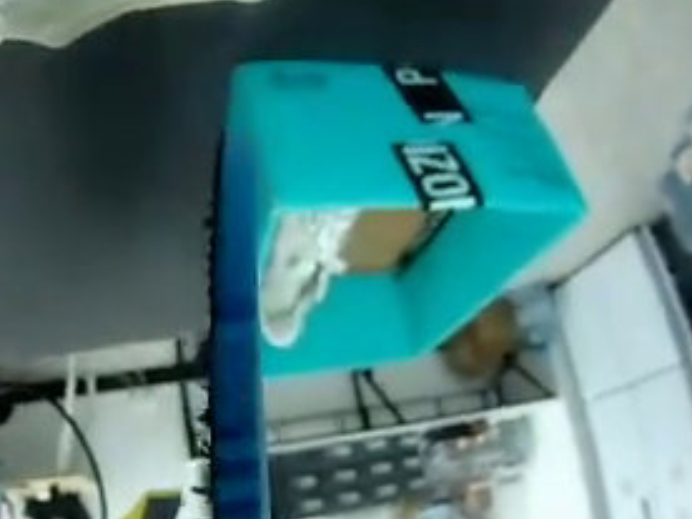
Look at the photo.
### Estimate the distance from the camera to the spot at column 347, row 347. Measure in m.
Around 0.74 m

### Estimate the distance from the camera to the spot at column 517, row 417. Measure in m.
Around 3.37 m

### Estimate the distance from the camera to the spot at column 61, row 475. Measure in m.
Around 2.12 m

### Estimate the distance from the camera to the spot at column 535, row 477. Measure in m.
Around 3.34 m

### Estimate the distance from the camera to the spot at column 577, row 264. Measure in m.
Around 3.07 m

